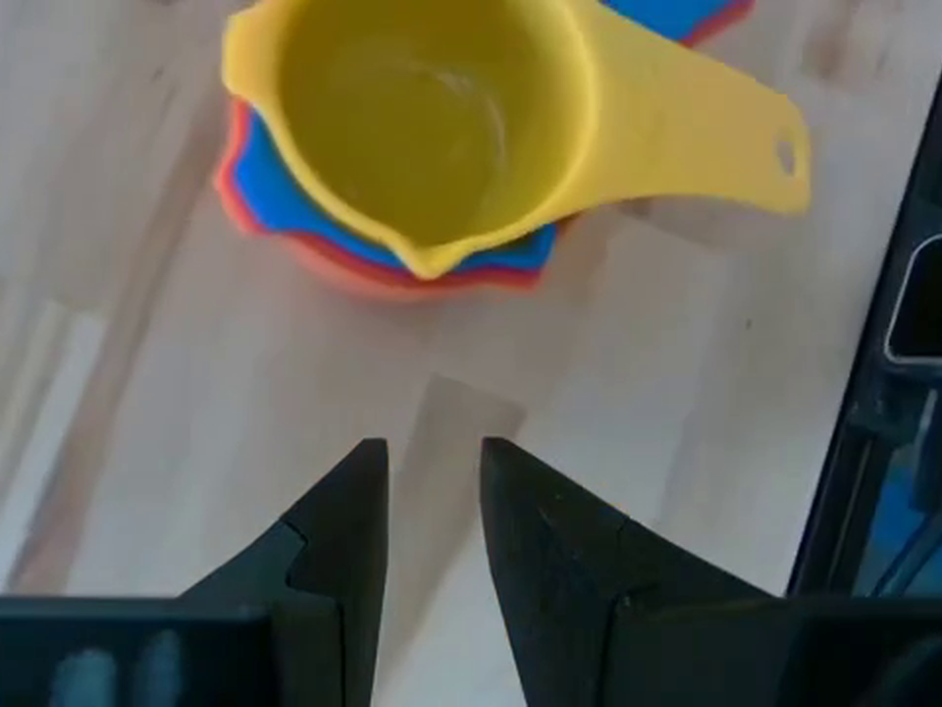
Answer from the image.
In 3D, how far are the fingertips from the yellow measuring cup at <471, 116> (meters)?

roughly 0.099 meters

